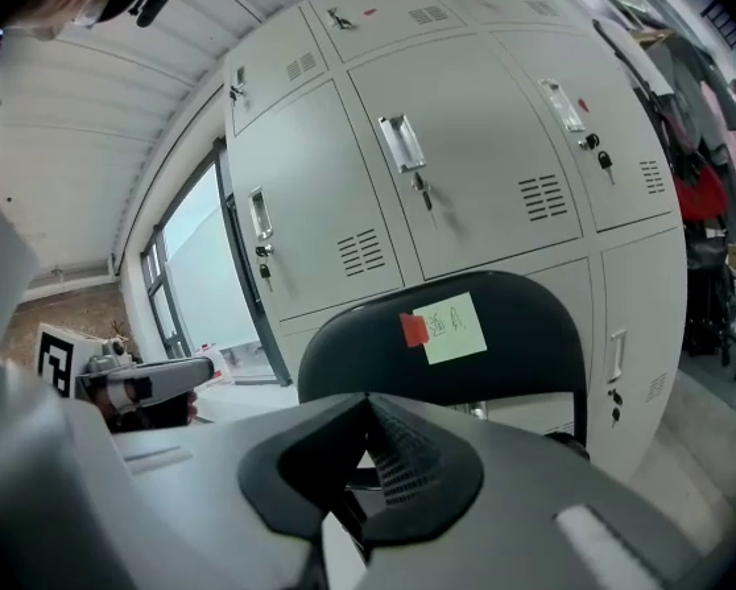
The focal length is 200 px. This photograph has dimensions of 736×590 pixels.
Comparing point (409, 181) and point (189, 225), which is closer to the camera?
point (409, 181)

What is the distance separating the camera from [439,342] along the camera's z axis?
245 millimetres

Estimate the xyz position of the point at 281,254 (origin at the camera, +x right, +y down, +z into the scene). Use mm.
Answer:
(-159, -75, 346)

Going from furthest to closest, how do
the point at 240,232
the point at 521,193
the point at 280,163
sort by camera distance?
the point at 240,232
the point at 280,163
the point at 521,193

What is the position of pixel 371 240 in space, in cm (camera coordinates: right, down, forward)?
(0.5, -8.2, 29.5)

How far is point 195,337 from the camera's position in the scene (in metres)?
1.852

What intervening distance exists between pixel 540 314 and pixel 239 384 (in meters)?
2.165

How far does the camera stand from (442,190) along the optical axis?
25.2 cm

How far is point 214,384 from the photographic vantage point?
1667 mm

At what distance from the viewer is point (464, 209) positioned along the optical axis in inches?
9.76

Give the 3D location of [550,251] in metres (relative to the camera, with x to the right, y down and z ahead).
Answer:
(0.258, -0.062, 0.219)

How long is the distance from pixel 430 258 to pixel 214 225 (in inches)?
74.08

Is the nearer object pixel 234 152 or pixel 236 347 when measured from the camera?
pixel 234 152

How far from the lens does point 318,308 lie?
0.343 m

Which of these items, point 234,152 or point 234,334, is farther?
point 234,334

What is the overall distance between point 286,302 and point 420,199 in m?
0.290

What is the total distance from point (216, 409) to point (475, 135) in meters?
2.298

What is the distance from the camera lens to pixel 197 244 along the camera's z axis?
1.541 meters

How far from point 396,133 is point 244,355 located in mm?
1898

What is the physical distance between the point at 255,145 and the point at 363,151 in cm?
24.8

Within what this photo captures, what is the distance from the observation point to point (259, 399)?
1.328 meters

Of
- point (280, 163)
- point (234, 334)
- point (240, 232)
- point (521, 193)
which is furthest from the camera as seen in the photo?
point (234, 334)

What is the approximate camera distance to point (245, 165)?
0.339 meters
